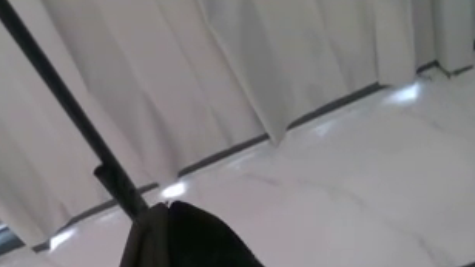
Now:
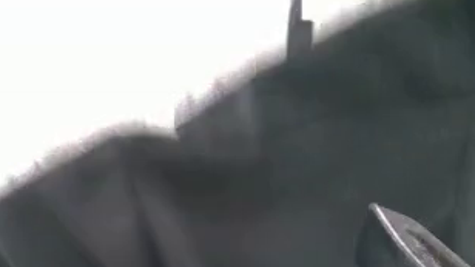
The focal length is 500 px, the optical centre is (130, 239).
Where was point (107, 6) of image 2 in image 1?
out of view
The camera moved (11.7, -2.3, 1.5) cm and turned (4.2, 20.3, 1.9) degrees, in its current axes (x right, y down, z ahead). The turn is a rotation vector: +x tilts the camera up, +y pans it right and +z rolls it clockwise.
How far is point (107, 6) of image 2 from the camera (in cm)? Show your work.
In image 1: out of view, so can't triangulate
Estimated depth ≈ 144.1 cm
